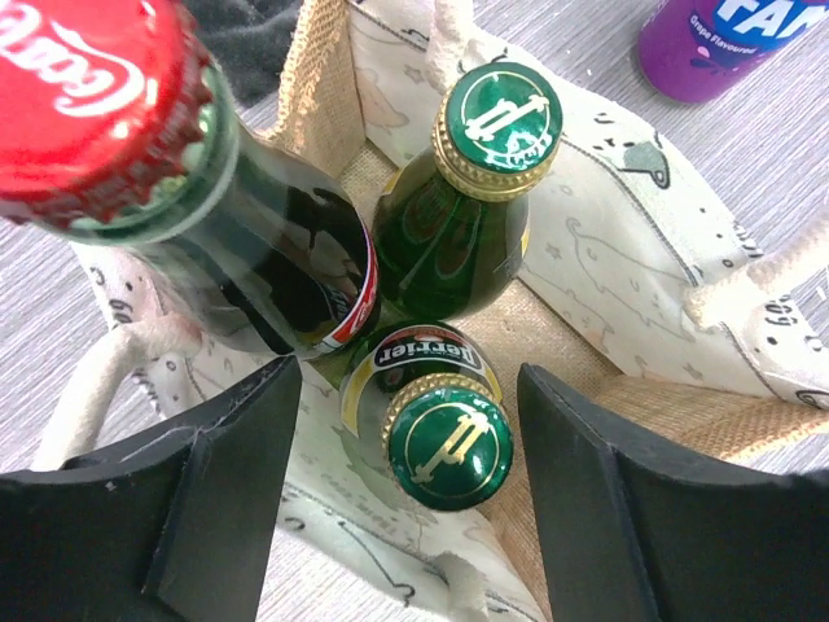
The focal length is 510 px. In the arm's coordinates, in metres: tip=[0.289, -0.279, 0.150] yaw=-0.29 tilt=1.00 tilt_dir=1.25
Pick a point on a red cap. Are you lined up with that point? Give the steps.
Red cap: at (101, 90)
Going straight down, the gripper lands at: (407, 370)
Error right in the picture ≈ -0.031 m
Error up in the picture ≈ 0.023 m
Picture right, in the arm's axes = (cos(yaw), sin(yaw)) = (cos(-0.29), sin(-0.29)) = (0.958, -0.286)
Picture up, in the arm's axes = (-sin(yaw), cos(yaw)) = (0.286, 0.958)
Move = error right × picture right + error up × picture up = -0.031 × (0.958, -0.286) + 0.023 × (0.286, 0.958) = (-0.023, 0.031) m
Target = tip + move = (0.289, -0.279) + (-0.023, 0.031) = (0.266, -0.248) m
Distance to move = √((-0.023)² + 0.031²) = 0.039 m
Lined up (within 0.02 m)? 0.039 ≥ 0.02, so no
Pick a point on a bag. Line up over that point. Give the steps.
Bag: at (635, 223)
Going straight down, the gripper lands at: (407, 370)
Error right in the picture ≈ 0.079 m
Error up in the picture ≈ 0.051 m
Picture right, in the arm's axes = (cos(yaw), sin(yaw)) = (cos(-0.29), sin(-0.29)) = (0.958, -0.286)
Picture up, in the arm's axes = (-sin(yaw), cos(yaw)) = (0.286, 0.958)
Move = error right × picture right + error up × picture up = 0.079 × (0.958, -0.286) + 0.051 × (0.286, 0.958) = (0.090, 0.026) m
Target = tip + move = (0.289, -0.279) + (0.090, 0.026) = (0.379, -0.253) m
Distance to move = √(0.090² + 0.026²) = 0.094 m
Already lined up (within 0.02 m)? 0.094 ≥ 0.02, so no
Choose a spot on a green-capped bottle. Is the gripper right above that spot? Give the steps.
Green-capped bottle: at (450, 233)
Going straight down, the gripper lands at: (407, 370)
Error right in the picture ≈ 0.011 m
Error up in the picture ≈ 0.040 m
Picture right, in the arm's axes = (cos(yaw), sin(yaw)) = (cos(-0.29), sin(-0.29)) = (0.958, -0.286)
Picture up, in the arm's axes = (-sin(yaw), cos(yaw)) = (0.286, 0.958)
Move = error right × picture right + error up × picture up = 0.011 × (0.958, -0.286) + 0.040 × (0.286, 0.958) = (0.022, 0.035) m
Target = tip + move = (0.289, -0.279) + (0.022, 0.035) = (0.311, -0.244) m
Distance to move = √(0.022² + 0.035²) = 0.041 m
Lined up (within 0.02 m)? 0.041 ≥ 0.02, so no
